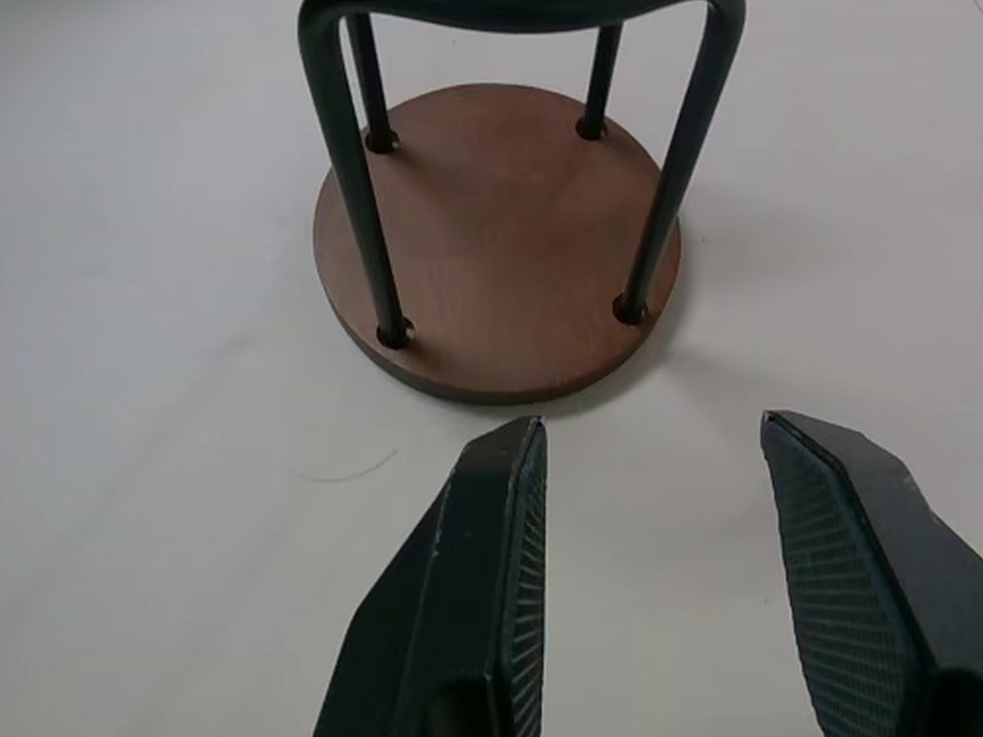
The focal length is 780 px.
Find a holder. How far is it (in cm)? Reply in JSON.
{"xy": [509, 194], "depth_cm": 22.5}
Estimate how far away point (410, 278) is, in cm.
20.9
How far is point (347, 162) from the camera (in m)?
0.133
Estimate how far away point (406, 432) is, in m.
0.207
